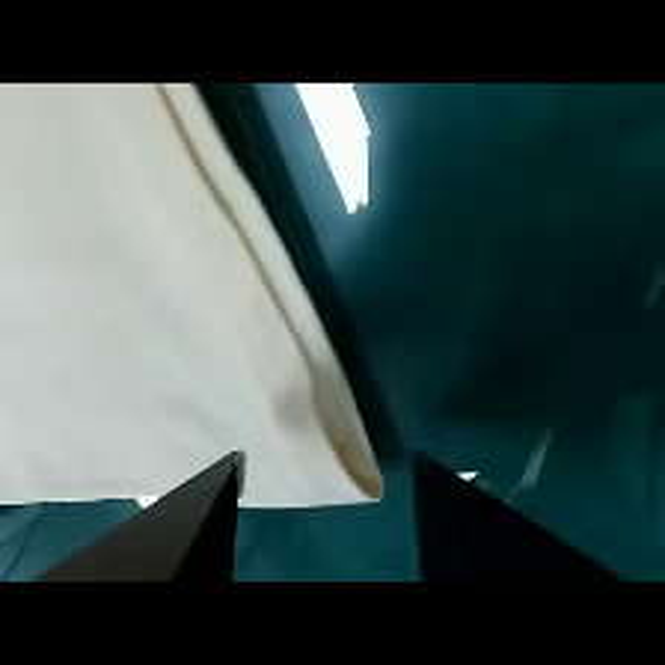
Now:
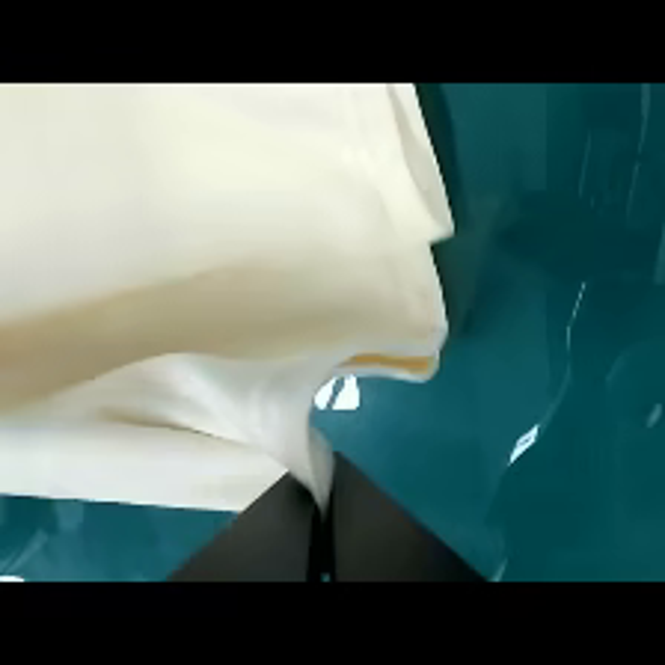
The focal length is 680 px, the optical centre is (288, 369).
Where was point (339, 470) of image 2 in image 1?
on the gripper
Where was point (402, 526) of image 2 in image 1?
on the gripper
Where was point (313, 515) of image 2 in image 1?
on the gripper
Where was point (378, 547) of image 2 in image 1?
on the gripper
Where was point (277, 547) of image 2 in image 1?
on the gripper
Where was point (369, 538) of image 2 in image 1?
on the gripper
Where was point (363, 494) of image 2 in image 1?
on the gripper
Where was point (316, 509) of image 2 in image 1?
on the gripper
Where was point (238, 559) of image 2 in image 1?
on the gripper
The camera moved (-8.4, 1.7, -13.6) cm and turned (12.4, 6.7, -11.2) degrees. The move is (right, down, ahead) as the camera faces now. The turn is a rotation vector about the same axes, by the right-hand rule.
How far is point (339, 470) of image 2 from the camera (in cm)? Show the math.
Same point in image 1: it moves with the camera, so can't triangulate
Depth by eye ≈ 15.6 cm
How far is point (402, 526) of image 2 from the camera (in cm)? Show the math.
Same point in image 1: it moves with the camera, so can't triangulate
Depth by eye ≈ 12.4 cm
